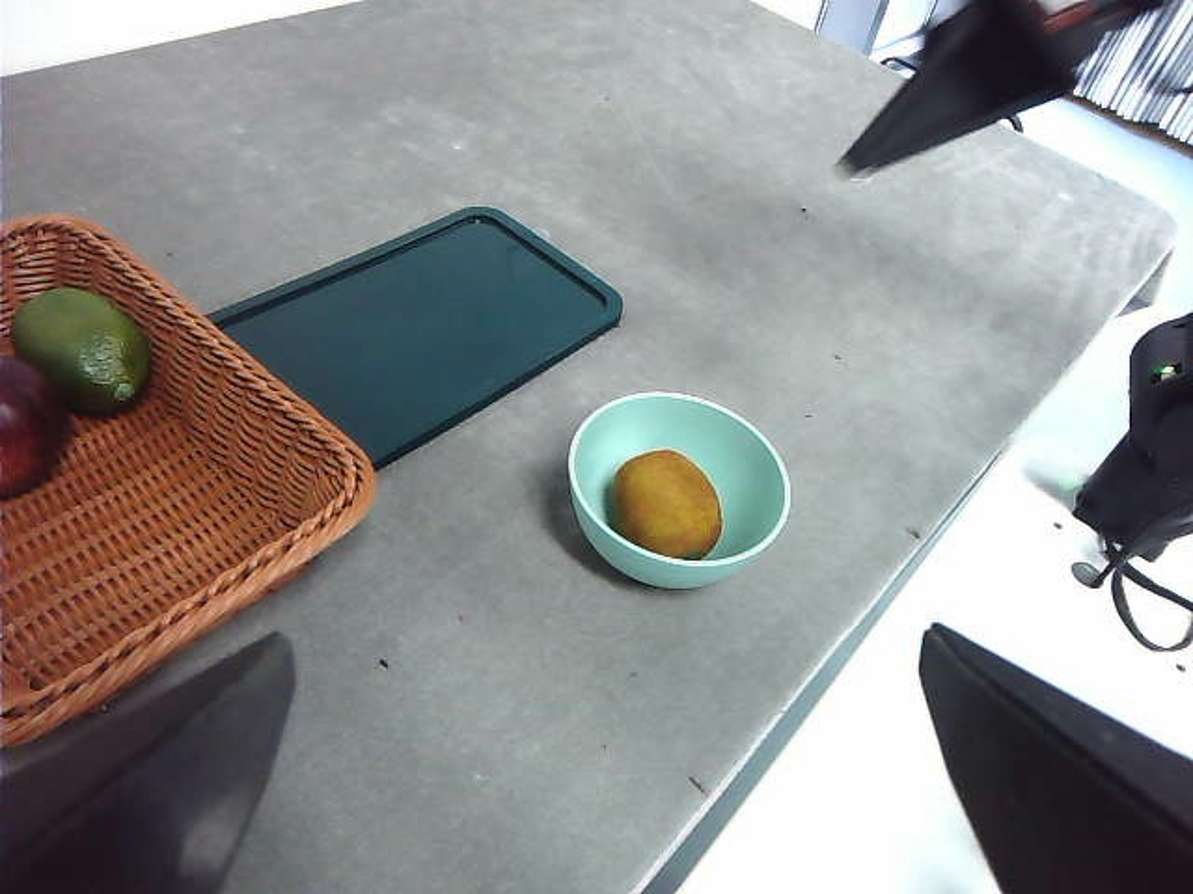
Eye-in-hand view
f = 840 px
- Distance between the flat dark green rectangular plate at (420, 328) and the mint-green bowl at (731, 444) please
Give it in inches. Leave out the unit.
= 9.0
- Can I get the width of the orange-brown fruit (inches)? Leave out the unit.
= 2.3
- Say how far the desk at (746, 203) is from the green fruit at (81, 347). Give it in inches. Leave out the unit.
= 21.0
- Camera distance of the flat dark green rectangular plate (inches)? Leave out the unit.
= 22.5
